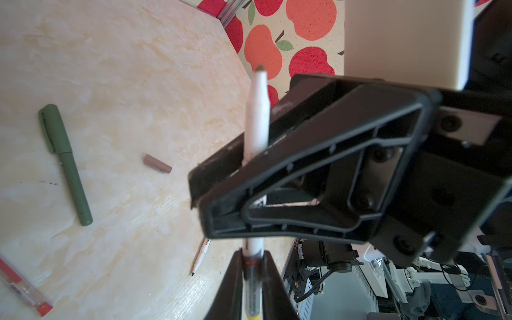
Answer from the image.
[request] How far forward along the gripper's axis does the dark green pen at <50, 119> sit relative to the gripper's fingertips? Measure in mm. Reply in plain English.
[reply] 137 millimeters ahead.
[request] the move, not forward, that aims the claw at the red pen at <41, 306>? Measure in mm. Reply in plain English.
[reply] About 186 millimeters left and 94 millimeters down.
[request] What forward distance along the gripper's pointing direction separates the fingertips from the red pen at <41, 306>? Measure in mm. Reply in plain English.
[reply] Something like 23 millimeters.
